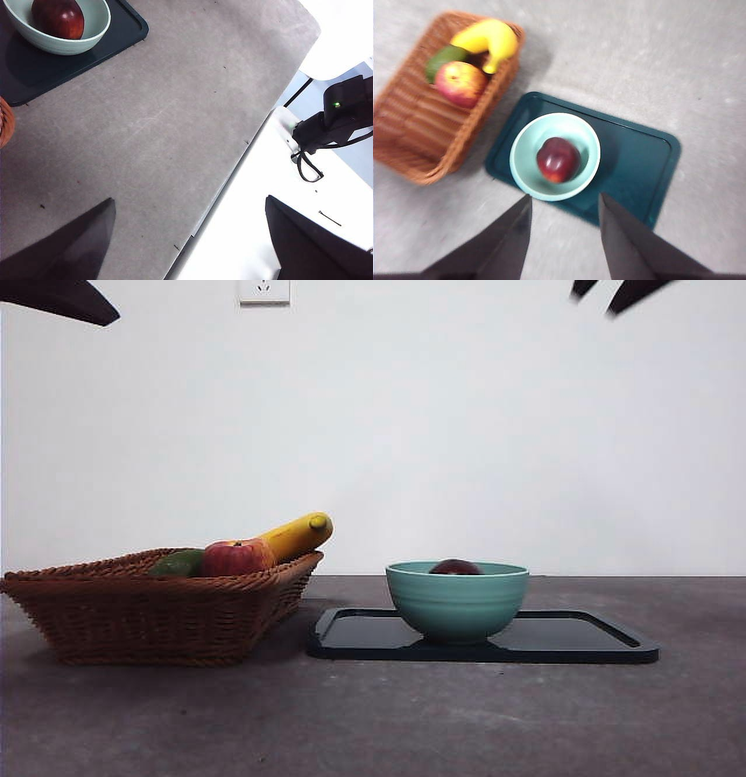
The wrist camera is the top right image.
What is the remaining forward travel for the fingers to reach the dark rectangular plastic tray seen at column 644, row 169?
22.6 centimeters.
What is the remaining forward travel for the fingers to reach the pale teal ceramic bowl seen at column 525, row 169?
22.2 centimeters.
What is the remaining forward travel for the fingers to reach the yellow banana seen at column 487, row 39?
34.9 centimeters.
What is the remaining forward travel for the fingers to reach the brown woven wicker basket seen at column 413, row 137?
32.6 centimeters.
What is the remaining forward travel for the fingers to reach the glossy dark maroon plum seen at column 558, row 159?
20.2 centimeters.
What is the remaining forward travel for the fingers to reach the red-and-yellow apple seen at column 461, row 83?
30.1 centimeters.
